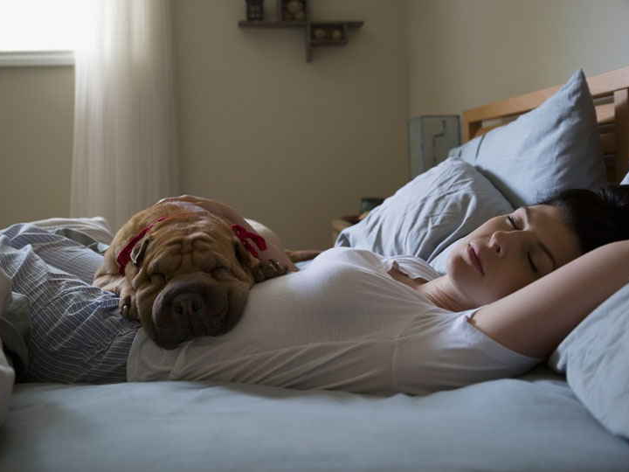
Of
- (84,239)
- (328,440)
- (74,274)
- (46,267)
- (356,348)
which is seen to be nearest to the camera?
(328,440)

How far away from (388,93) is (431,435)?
11.2ft

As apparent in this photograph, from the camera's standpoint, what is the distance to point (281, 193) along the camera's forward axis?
3.93 meters

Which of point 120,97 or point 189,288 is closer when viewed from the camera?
point 189,288

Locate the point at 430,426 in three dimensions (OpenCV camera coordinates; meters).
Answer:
(0.14, 0.24, 0.77)

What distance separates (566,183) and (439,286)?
52cm

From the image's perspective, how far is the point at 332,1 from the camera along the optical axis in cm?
383

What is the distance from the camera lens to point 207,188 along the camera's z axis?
12.8ft

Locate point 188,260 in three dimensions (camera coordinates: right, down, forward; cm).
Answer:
(-24, 5, 118)

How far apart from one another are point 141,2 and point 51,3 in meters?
0.64

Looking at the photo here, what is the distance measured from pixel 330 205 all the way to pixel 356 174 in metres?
0.26

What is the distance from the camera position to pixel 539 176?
163 cm

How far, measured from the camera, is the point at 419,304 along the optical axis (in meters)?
1.08

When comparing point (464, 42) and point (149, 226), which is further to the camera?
point (464, 42)

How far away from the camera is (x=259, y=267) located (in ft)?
4.42

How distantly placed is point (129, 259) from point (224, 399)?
51 cm

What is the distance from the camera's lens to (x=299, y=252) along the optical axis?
7.08 ft

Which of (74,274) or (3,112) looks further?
(3,112)

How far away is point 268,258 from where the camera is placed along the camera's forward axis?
5.12 feet

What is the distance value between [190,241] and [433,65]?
262 cm

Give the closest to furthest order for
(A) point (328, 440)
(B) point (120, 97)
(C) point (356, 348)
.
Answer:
(A) point (328, 440) → (C) point (356, 348) → (B) point (120, 97)

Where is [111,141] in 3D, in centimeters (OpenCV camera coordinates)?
(-119, -56, 366)

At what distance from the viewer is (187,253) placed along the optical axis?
1.19 m
